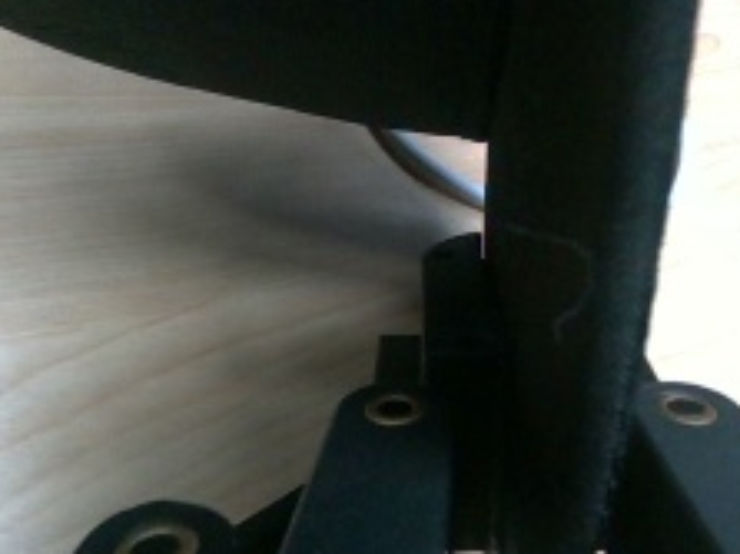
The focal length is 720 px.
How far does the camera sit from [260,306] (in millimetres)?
194

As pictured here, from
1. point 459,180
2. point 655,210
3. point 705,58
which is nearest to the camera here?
point 655,210

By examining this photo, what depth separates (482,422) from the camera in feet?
0.270

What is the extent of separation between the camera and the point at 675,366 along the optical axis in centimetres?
21.0

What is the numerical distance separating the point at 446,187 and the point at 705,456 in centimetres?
17.4

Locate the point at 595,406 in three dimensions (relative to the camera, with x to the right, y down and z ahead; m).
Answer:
(0.020, 0.011, 0.061)

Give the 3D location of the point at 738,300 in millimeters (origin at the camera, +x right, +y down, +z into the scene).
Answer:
(125, 8, 234)

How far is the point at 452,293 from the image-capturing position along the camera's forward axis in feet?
0.310

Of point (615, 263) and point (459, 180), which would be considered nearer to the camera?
point (615, 263)

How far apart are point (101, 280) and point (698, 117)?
0.789 ft

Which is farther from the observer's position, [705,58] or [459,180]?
[705,58]

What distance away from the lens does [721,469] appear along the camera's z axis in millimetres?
64

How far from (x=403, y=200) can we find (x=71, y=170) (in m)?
0.096

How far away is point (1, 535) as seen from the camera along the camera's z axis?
15.0 centimetres

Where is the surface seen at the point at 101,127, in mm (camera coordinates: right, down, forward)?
(-78, -44, 219)

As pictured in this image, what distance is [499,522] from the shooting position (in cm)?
8.7

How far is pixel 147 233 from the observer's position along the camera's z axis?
7.88 inches

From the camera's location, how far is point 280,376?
0.183 metres

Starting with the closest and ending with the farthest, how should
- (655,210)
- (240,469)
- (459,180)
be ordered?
(655,210) → (240,469) → (459,180)

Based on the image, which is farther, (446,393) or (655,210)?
(446,393)

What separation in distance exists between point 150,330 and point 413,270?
0.074m

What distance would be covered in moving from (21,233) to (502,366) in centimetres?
15.4

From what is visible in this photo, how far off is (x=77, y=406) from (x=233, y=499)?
1.62 inches
